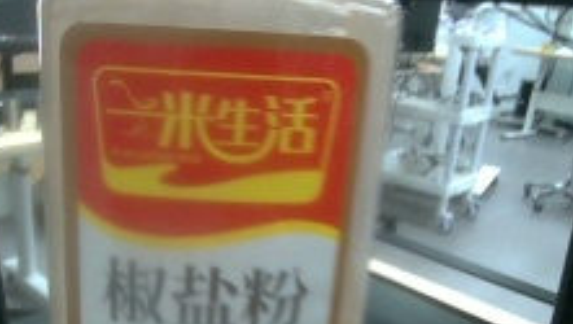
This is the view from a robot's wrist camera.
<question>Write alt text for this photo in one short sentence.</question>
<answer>A container with a Chinese label held close to the camera, with a blurry workspace behind it.</answer>
<question>Say whether the jar at pixel (216,231) is located less than 0.065 m from the camera that shot this. Answer yes or no.</question>
<answer>no</answer>
<question>what is distance of point (151,177) to the camera
A rough figure will do.</question>
<answer>0.10 m.</answer>
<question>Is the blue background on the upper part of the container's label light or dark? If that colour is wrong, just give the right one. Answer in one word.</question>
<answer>Red</answer>
<question>Compute the depth of point (374,314) in camera coordinates. A rough figure will do.</question>
<answer>Its depth is about 0.33 m.</answer>
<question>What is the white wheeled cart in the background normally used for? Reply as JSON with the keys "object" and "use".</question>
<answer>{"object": "white wheeled cart", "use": "holding items and moving them around a room"}</answer>
